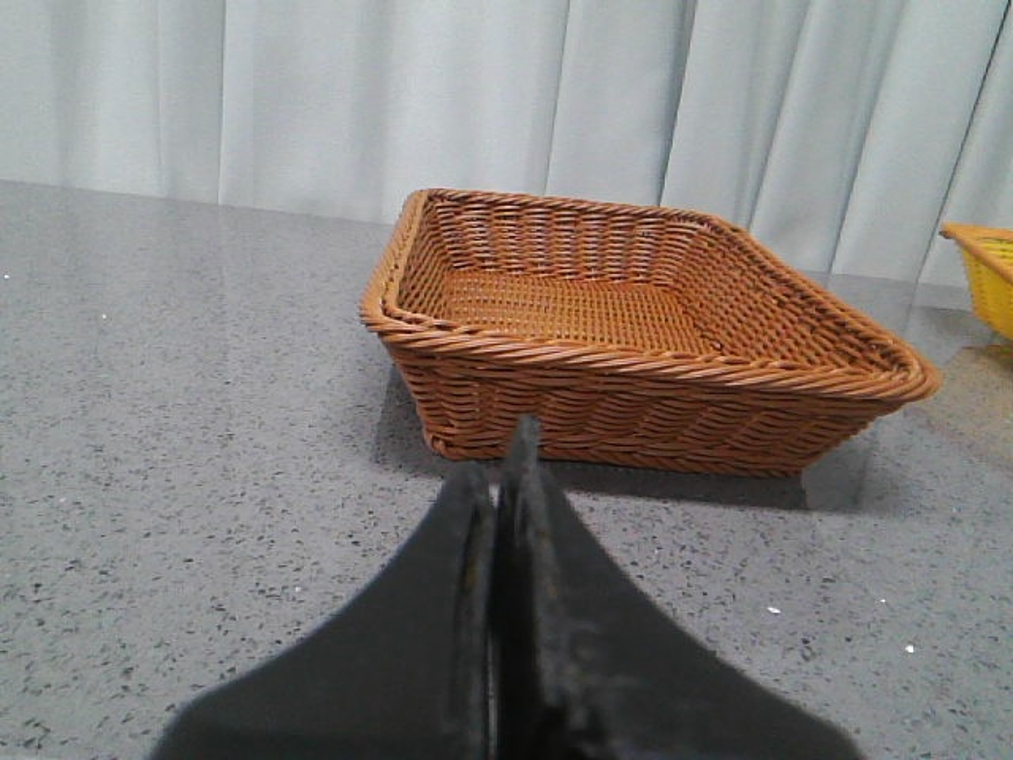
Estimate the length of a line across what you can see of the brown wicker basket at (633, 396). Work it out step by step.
True size ≈ 23.9 cm
Edge pixels: (362, 317), (922, 358)
Apparent size = √((922 − 362)² + (358 − 317)²) = 561 px
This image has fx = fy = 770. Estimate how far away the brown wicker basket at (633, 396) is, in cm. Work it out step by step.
Distance from the camera = focal length × true size ÷ apparent size = 770 × 23.9 ÷ 561 = 32.8 cm
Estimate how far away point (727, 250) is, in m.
0.55
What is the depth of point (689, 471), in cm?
35.2
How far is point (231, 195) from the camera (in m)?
0.77
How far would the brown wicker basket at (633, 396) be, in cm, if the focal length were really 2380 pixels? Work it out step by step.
Distance from the camera = focal length × true size ÷ apparent size = 2380 × 23.9 ÷ 561 = 101.4 cm
